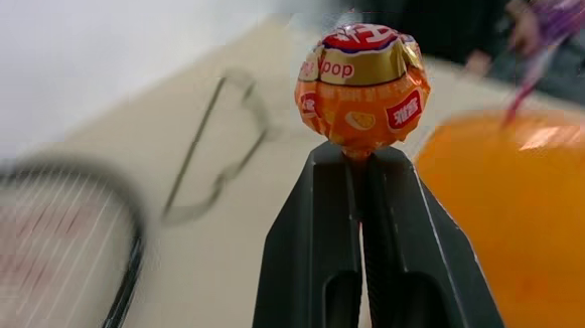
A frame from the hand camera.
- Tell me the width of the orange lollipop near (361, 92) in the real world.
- 2.6 centimetres.
